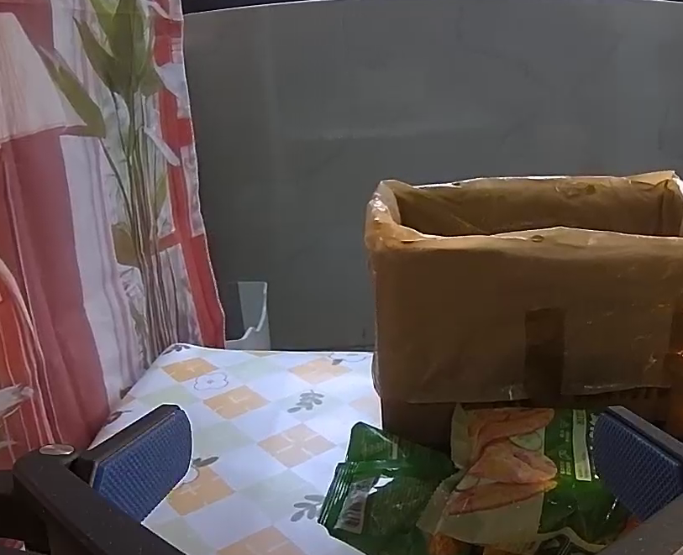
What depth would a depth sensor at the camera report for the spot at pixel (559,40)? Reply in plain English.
Estimated at 1.524 metres.
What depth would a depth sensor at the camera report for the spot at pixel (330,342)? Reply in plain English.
Estimated at 1.822 metres.
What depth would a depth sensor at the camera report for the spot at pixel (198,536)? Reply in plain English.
Estimated at 0.460 metres.
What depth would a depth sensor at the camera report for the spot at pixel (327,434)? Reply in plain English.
Estimated at 0.589 metres.
